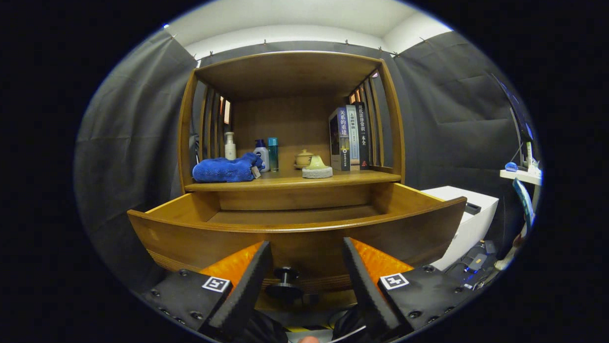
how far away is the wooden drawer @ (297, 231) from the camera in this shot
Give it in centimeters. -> approx. 14.5 centimeters
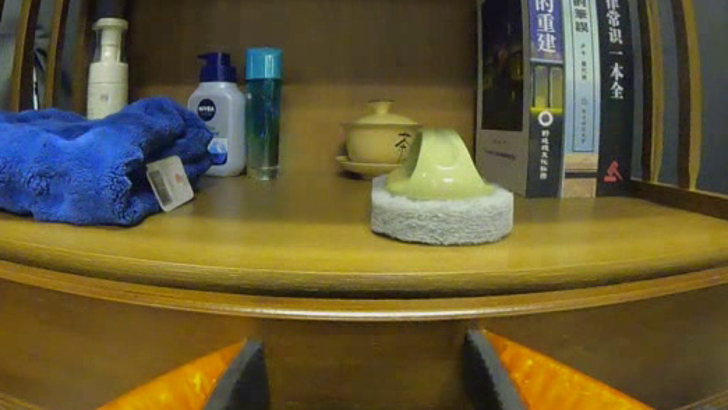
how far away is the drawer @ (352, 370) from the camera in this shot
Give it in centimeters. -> approx. 15.8 centimeters
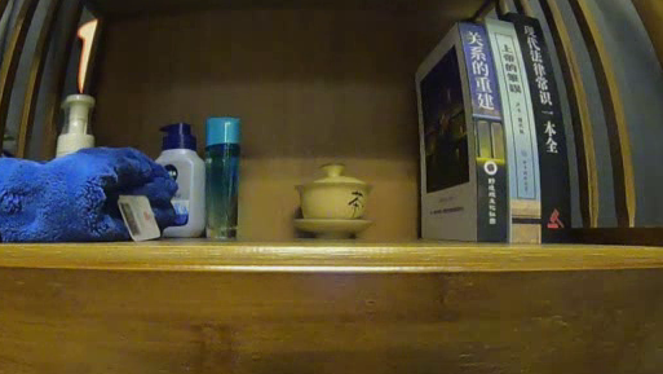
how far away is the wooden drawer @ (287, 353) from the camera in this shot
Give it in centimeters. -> approx. 14.6 centimeters
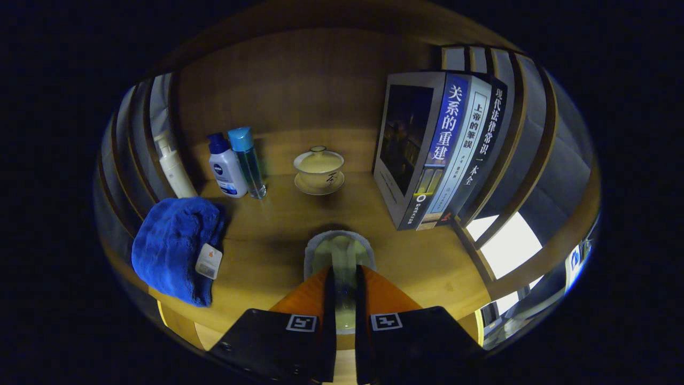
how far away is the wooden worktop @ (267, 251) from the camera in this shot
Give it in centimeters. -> approx. 21.3 centimeters
